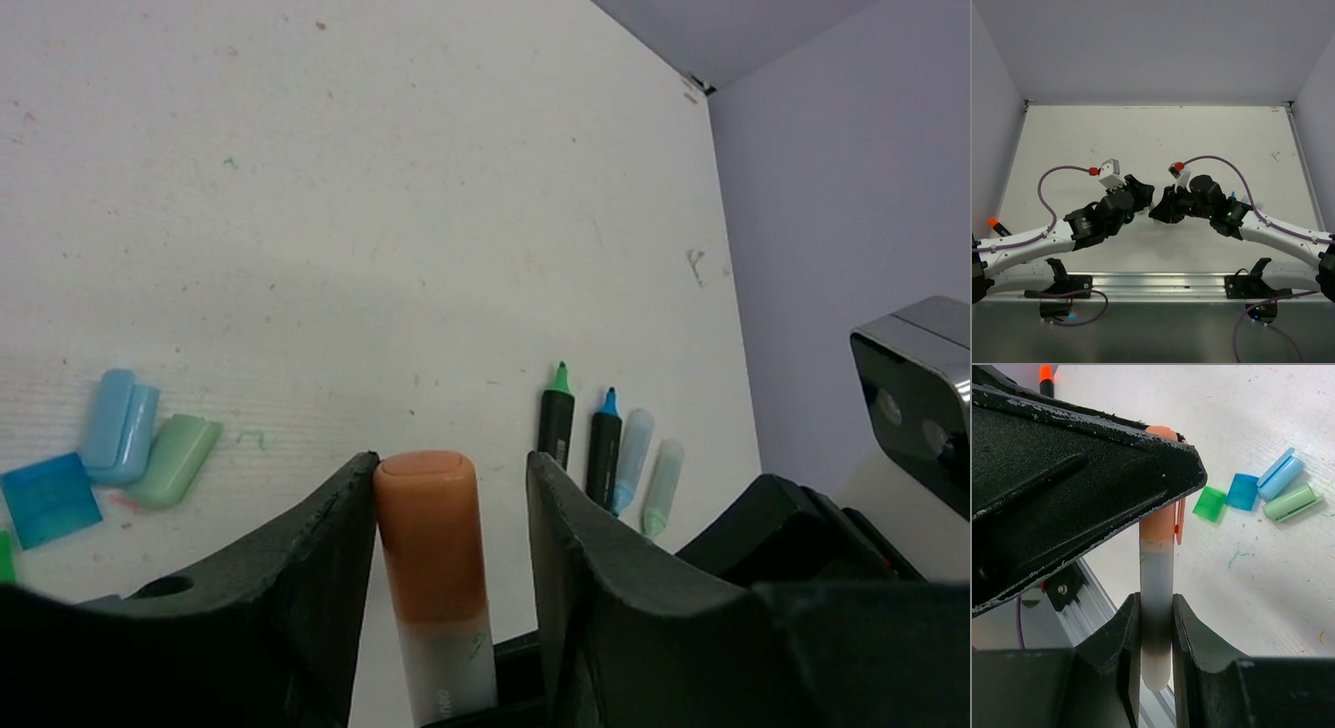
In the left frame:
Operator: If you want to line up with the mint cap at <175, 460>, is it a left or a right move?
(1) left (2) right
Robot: 1
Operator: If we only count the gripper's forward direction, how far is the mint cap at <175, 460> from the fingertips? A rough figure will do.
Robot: 2 inches
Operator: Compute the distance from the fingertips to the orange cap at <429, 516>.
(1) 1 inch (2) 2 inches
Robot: 1
